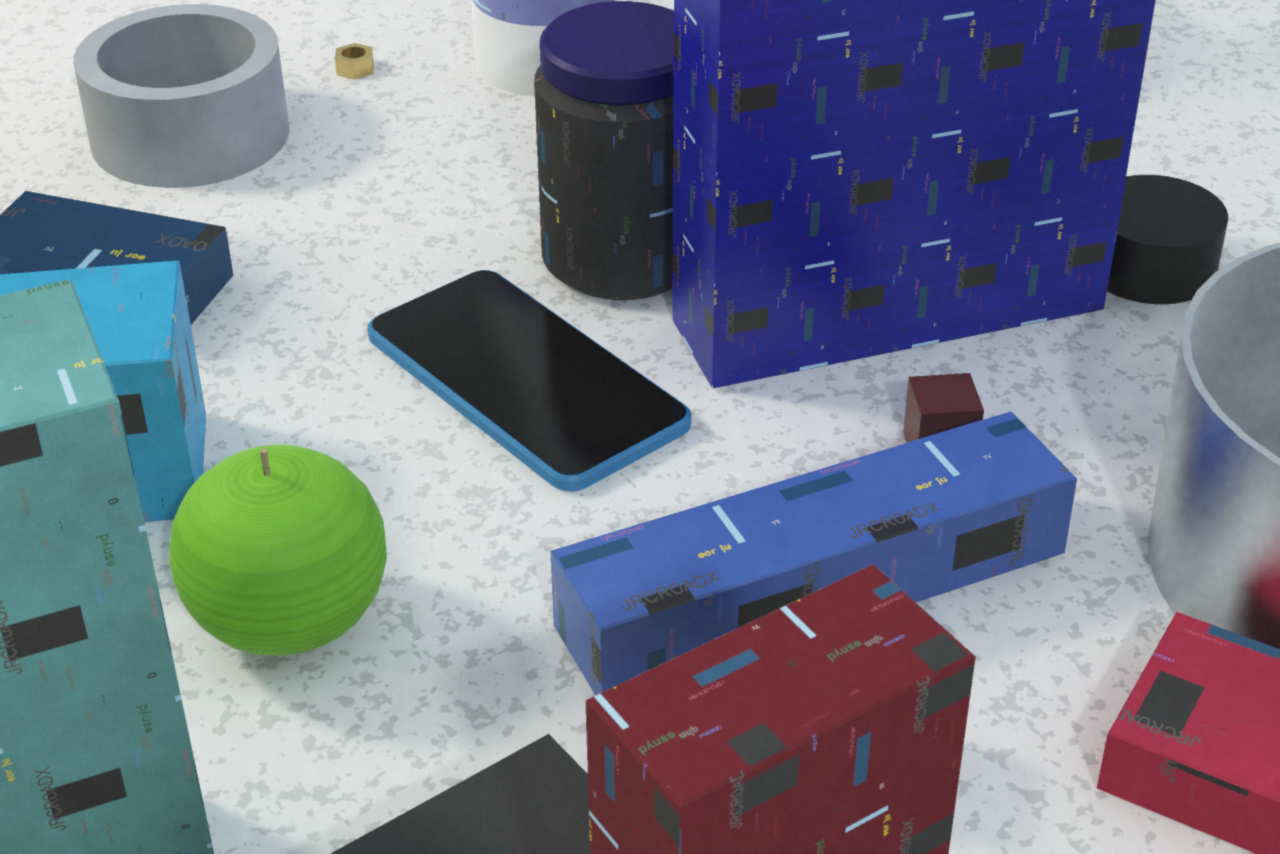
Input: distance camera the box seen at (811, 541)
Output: 27.9 inches
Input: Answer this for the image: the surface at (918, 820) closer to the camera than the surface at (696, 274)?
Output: yes
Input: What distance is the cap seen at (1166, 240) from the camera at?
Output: 34.3 inches
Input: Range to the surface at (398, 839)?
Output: 23.5 inches
